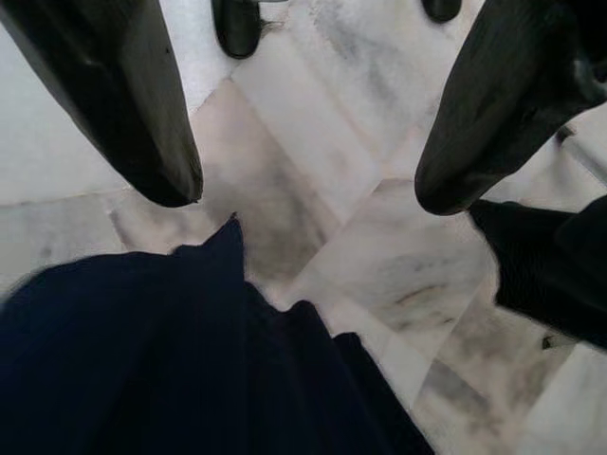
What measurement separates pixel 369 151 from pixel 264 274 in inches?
11.35

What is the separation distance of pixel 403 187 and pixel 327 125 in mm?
182

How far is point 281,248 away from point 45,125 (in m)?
0.411

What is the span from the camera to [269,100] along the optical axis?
2.019ft

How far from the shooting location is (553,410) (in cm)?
90.4

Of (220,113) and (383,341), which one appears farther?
(383,341)

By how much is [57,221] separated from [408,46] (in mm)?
643

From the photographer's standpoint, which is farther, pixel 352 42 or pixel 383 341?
pixel 383 341

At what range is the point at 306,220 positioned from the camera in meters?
0.672

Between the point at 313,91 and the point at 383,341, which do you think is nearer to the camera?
the point at 313,91

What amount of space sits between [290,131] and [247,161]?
8.9 cm

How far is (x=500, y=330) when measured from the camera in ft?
2.760

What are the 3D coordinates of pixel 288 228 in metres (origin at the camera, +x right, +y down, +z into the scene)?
(-0.025, -0.005, 0.669)

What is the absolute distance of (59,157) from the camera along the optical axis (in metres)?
0.573

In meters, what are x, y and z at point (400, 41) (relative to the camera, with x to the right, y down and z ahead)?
(0.165, -0.322, 0.634)

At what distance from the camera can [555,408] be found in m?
0.903

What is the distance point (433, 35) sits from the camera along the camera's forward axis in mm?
642

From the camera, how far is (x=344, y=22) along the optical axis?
2.007ft

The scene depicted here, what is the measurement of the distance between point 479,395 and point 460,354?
0.122 m

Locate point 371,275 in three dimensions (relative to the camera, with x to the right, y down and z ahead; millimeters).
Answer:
(131, 84, 726)

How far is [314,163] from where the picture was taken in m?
0.653
